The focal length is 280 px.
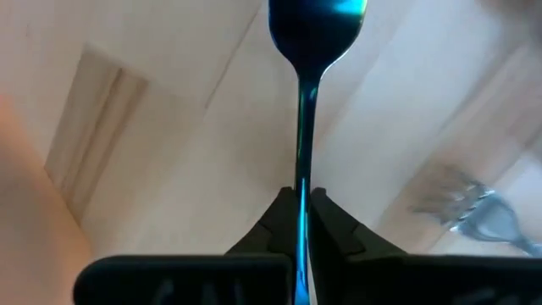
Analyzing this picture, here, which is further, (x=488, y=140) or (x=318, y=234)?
(x=488, y=140)

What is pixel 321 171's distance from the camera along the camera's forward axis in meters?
0.11

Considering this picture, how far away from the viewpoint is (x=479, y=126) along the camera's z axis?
4.33 inches

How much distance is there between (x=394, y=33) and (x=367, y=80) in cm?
1.8

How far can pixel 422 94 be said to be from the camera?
0.10 metres

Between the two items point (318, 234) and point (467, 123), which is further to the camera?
point (467, 123)

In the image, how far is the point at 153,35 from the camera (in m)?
0.09

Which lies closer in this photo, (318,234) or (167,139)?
(318,234)

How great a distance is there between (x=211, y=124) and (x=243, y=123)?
0.039 feet

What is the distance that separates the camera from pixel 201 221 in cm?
11.7

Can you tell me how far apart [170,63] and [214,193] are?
0.05 m

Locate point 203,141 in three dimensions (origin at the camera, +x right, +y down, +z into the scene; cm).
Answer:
(-2.7, -0.4, 10.4)

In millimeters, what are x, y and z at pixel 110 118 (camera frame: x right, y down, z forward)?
(-59, -13, 98)

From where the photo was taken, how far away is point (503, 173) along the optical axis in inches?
4.69

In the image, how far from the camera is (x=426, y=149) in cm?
11.2

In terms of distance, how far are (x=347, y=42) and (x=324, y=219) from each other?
50 mm

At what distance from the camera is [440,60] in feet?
0.33
